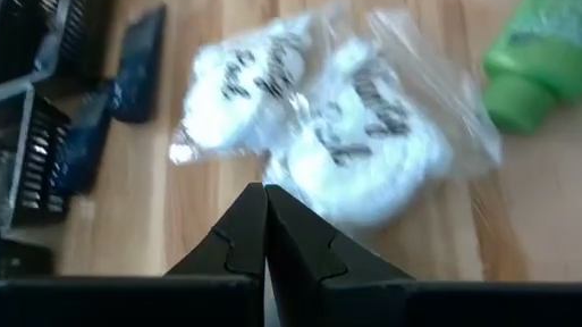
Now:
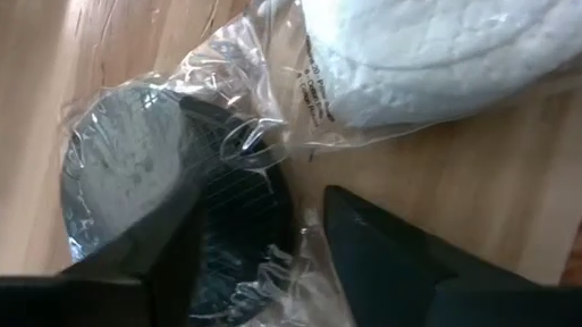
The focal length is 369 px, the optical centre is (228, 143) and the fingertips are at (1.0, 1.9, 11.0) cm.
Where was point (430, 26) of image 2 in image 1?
[357, 179]
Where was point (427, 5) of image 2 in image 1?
[352, 169]
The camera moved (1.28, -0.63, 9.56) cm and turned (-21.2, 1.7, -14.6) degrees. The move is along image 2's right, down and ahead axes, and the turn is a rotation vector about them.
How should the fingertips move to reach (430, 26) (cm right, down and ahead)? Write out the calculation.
Same point in image 1: (357, 179)
Lens distortion: small
Corrected for the turn = (357, 179) rotated by (21.2, -1.7, 14.6) degrees = (351, 73)
Shift in x = 351 - 430 = -79 px
Pixels from centre = 351 - 228 = 123 px
Depth = (focal length * move right - pixels from centre * move ahead) / shift = (369 * 1.28 - 123 * 9.56) / (-79) = (472.32 - 1175.88) / (-79) = -703.56 / (-79) = 8.9 cm
Right of the camera = (x - centre x) * depth / focal length = (430 - 228) * 8.9 / 369 = 4.9 cm
Down from the camera = (y - centre y) * depth / focal length = (26 - 143) * 8.9 / 369 = -2.8 cm
Offset = (right, down, depth) - fingertips = (4.9, -2.8, 8.9) - (1.0, 1.9, 11.0) = (3.9, -4.7, -2.1) cm
Would the fingertips close on that exact spot? no
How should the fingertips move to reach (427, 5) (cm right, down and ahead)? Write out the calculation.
Same point in image 1: (352, 169)
Lens distortion: small
Corrected for the turn = (352, 169) rotated by (21.2, -1.7, 14.6) degrees = (350, 62)
Shift in x = 350 - 427 = -77 px
Pixels from centre = 350 - 228 = 122 px
Depth = (focal length * move right - pixels from centre * move ahead) / shift = (369 * 1.28 - 122 * 9.56) / (-77) = (472.32 - 1166.32) / (-77) = -694 / (-77) = 9.0 cm
Right of the camera = (x - centre x) * depth / focal length = (427 - 228) * 9.0 / 369 = 4.9 cm
Down from the camera = (y - centre y) * depth / focal length = (5 - 143) * 9.0 / 369 = -3.4 cm
Offset = (right, down, depth) - fingertips = (4.9, -3.4, 9.0) - (1.0, 1.9, 11.0) = (3.9, -5.3, -2.0) cm
Would the fingertips close on that exact spot? no
